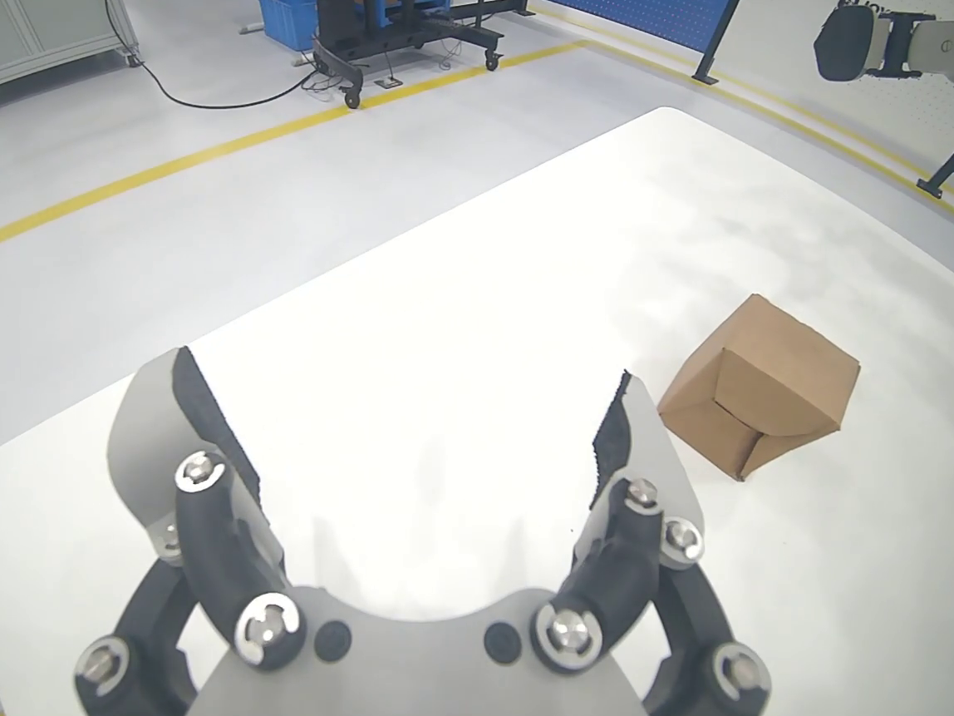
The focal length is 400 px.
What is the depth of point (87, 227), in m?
1.293
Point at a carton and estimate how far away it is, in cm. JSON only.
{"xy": [761, 384], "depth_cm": 23.6}
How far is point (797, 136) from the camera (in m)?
2.049
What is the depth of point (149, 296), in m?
1.131
